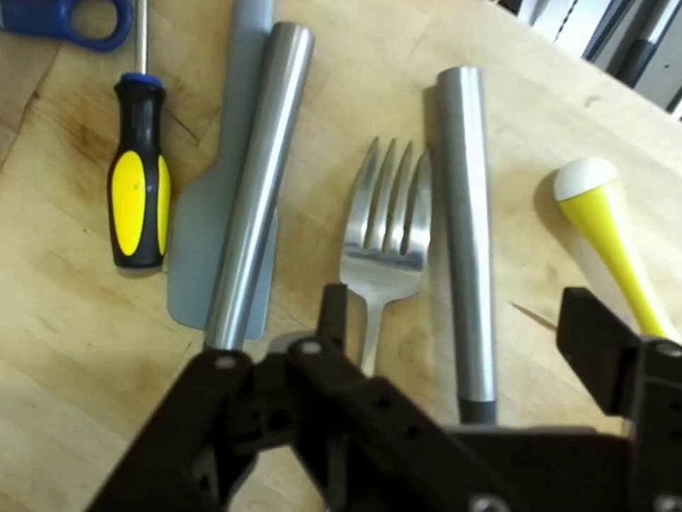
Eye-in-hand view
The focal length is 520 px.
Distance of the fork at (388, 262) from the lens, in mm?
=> 249
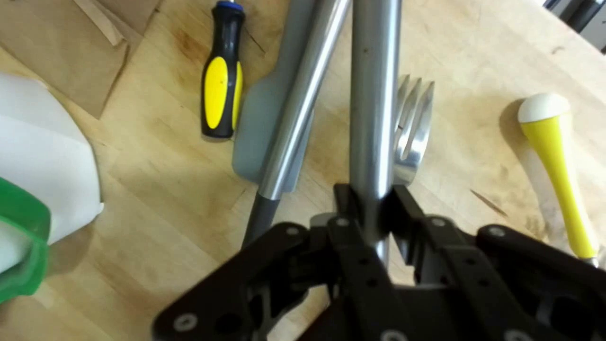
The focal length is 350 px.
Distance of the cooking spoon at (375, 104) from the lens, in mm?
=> 147
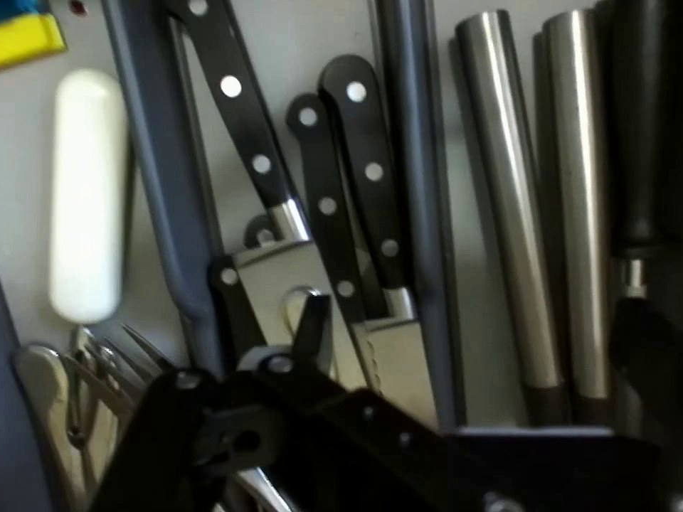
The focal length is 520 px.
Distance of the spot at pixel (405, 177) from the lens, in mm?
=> 208
